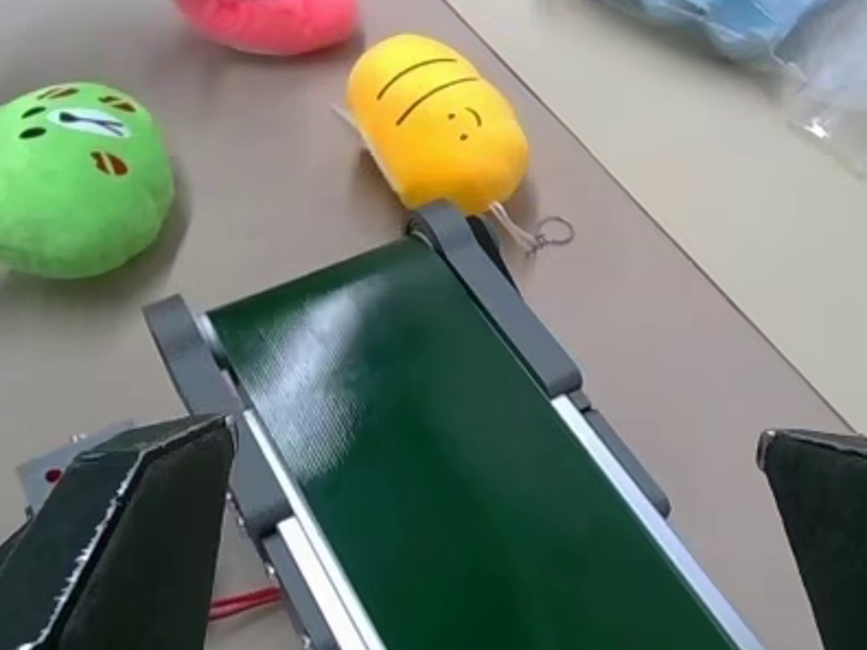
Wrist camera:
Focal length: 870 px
> From the camera's point of view, does the yellow toy @ column 441, row 130 need to move closer or farther to get to the dark green belt @ column 548, row 640?
closer
> Quick one: the yellow toy @ column 441, row 130 narrower than 0.034 meters?
no
> Tell me whether the dark green belt @ column 548, row 640 needs to go down or up in the image to reach the yellow toy @ column 441, row 130.
up
